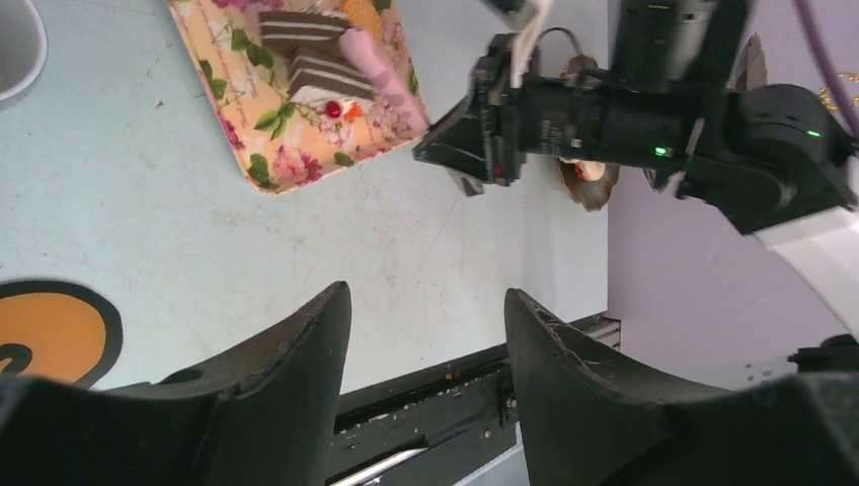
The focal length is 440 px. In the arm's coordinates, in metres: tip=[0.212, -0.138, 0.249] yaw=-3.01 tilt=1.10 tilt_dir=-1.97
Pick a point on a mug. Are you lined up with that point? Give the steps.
Mug: at (22, 27)
Where the gripper would land, going straight down: (197, 266)
Error right in the image ≈ -0.095 m
Error up in the image ≈ 0.118 m
Image right, in the arm's axes = (cos(yaw), sin(yaw)) = (cos(-3.01), sin(-3.01)) = (-0.991, -0.131)
Image up, in the arm's axes = (-sin(yaw), cos(yaw)) = (0.131, -0.991)
Move = error right × image right + error up × image up = -0.095 × (-0.991, -0.131) + 0.118 × (0.131, -0.991) = (0.110, -0.104) m
New position = tip + move = (0.212, -0.138) + (0.110, -0.104) = (0.322, -0.242) m
Length of the move = √(0.110² + (-0.104)²) = 0.151 m
Lined up (within 0.02 m)? 0.151 ≥ 0.02, so no
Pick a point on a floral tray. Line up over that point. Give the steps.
Floral tray: at (296, 142)
Where the gripper would land, going straight down: (197, 266)
Error right in the image ≈ 0.080 m
Error up in the image ≈ 0.105 m
Image right, in the arm's axes = (cos(yaw), sin(yaw)) = (cos(-3.01), sin(-3.01)) = (-0.991, -0.131)
Image up, in the arm's axes = (-sin(yaw), cos(yaw)) = (0.131, -0.991)
Move = error right × image right + error up × image up = 0.080 × (-0.991, -0.131) + 0.105 × (0.131, -0.991) = (-0.066, -0.115) m
New position = tip + move = (0.212, -0.138) + (-0.066, -0.115) = (0.146, -0.253) m
Length of the move = √((-0.066)² + (-0.115)²) = 0.133 m
Lined up before moving (within 0.02 m)? 0.133 ≥ 0.02, so no
